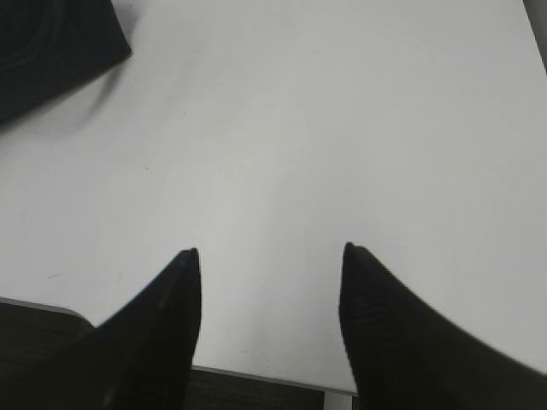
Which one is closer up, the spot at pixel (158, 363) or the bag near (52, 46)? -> The spot at pixel (158, 363) sits closer.
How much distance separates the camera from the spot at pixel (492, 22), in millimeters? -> It's about 570 mm away.
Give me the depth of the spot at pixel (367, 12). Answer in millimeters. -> The camera is 567 mm from the spot at pixel (367, 12).
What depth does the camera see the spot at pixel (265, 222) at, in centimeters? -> Looks like 37.8 cm.
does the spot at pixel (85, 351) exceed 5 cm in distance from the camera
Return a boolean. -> true
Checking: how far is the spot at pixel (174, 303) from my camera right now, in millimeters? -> I'd say 91 mm.
